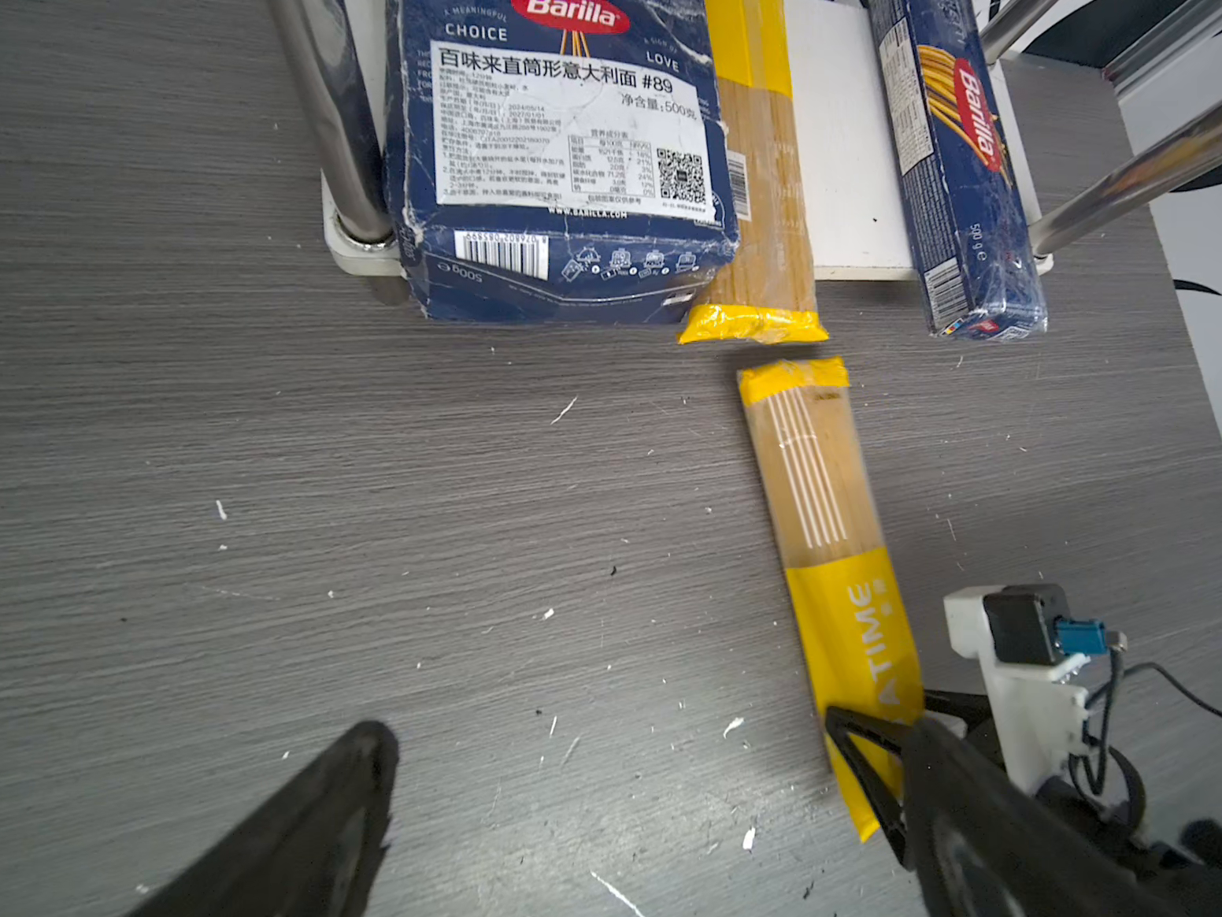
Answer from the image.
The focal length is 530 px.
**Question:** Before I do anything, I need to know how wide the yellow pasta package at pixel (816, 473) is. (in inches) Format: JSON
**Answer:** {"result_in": 2.5}

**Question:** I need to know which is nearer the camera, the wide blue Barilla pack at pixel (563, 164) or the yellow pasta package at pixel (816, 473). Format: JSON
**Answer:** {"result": "wide blue Barilla pack"}

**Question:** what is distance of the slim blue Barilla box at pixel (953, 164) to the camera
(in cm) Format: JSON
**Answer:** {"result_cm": 34.7}

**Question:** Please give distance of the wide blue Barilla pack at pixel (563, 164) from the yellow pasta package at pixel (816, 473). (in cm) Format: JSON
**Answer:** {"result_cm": 22.3}

